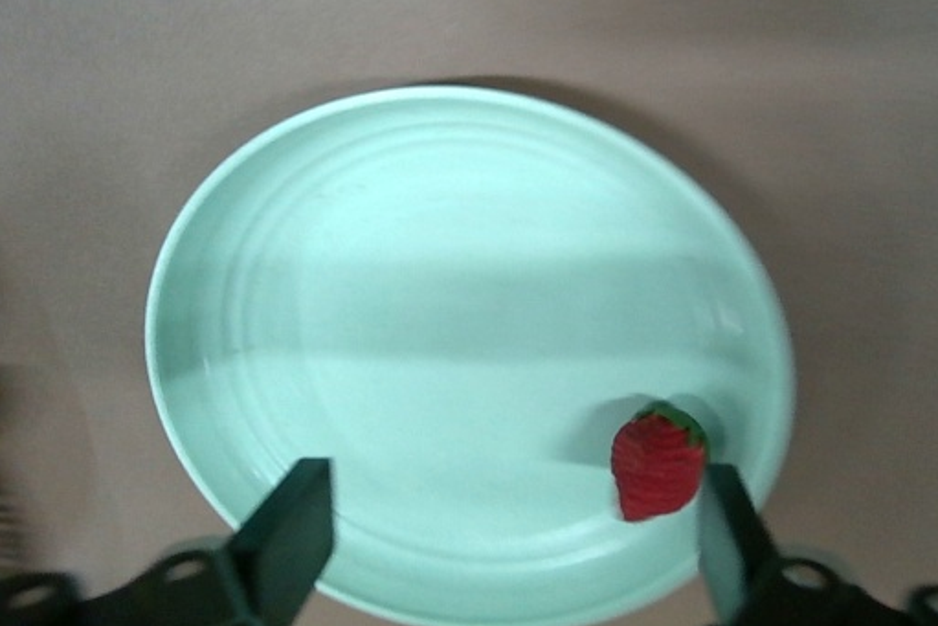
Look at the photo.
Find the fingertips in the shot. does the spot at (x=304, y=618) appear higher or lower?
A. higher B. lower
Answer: B
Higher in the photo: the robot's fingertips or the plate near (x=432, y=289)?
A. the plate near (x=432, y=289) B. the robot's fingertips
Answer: A
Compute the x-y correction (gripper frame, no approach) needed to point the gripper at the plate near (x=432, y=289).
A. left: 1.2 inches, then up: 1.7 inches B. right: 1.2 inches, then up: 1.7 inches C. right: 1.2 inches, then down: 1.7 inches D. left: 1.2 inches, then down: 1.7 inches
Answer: A
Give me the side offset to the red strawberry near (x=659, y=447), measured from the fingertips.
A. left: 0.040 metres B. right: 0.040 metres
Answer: B
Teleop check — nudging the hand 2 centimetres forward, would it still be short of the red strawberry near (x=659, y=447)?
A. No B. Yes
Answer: B
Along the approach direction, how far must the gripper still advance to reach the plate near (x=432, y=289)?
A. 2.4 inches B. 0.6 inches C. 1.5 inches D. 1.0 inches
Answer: A
